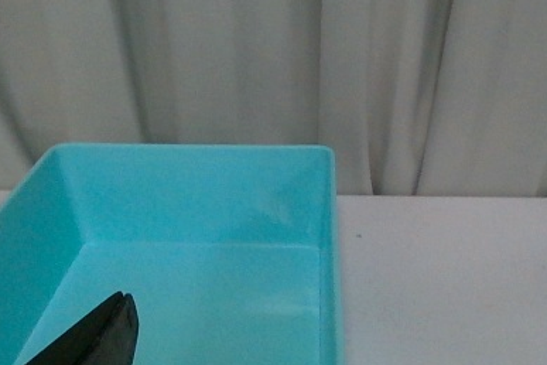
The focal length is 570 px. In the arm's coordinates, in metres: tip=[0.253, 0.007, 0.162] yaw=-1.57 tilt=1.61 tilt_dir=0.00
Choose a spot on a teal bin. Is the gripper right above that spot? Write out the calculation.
Teal bin: at (216, 234)
Where the gripper would land: below the picture
Error right in the picture ≈ -0.082 m
Error up in the picture ≈ 0.362 m
Picture right, in the arm's axes = (cos(yaw), sin(yaw)) = (cos(-1.57), sin(-1.57)) = (0.001, -1.000)
Picture up, in the arm's axes = (-sin(yaw), cos(yaw)) = (1.000, 0.001)
Move = error right * picture right + error up * picture up = -0.082 * (0.001, -1.000) + 0.362 * (1.000, 0.001) = (0.362, 0.082) m
Goal = tip + move = (0.253, 0.007) + (0.362, 0.082) = (0.615, 0.089) m
Distance to move = sqrt(0.362^2 + 0.082^2) = 0.371 m
Lined up (within 0.02 m)? 0.371 >= 0.02, so no
